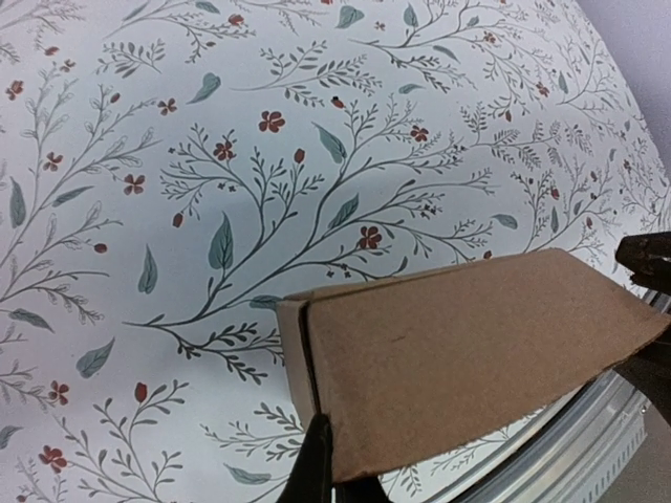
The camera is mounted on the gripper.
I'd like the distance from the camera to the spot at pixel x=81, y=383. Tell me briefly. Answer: The spot at pixel x=81, y=383 sits about 16.0cm away.
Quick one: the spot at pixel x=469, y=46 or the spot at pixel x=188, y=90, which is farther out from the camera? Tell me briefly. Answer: The spot at pixel x=469, y=46 is further.
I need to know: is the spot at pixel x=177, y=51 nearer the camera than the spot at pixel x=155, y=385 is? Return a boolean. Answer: false
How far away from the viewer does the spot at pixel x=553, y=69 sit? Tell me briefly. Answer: I'd say 31.3cm.
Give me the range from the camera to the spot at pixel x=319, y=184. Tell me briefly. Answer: 21.7cm, roughly.
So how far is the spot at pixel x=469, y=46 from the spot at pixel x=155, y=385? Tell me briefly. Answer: That's roughly 36.0cm.
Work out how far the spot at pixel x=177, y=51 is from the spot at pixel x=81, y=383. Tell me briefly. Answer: They're about 22.1cm apart.
